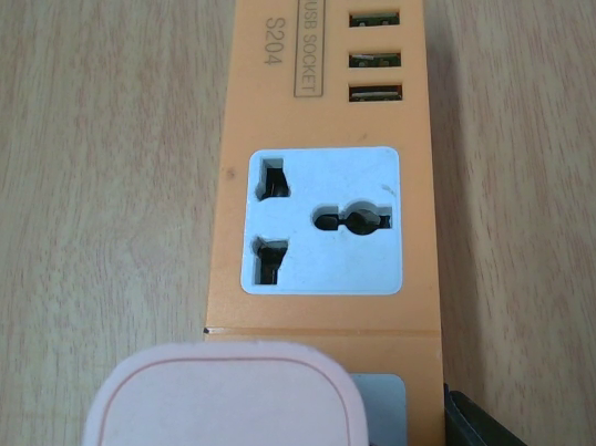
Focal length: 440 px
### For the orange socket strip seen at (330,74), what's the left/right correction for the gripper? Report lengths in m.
right by 0.003

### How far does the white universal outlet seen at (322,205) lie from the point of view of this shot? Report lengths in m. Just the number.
0.095

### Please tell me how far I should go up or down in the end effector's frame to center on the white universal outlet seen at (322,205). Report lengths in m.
up by 0.042

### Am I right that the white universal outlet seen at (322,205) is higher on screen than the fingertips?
yes

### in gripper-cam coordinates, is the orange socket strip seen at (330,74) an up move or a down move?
up

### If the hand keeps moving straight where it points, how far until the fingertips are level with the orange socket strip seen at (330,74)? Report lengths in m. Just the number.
0.042

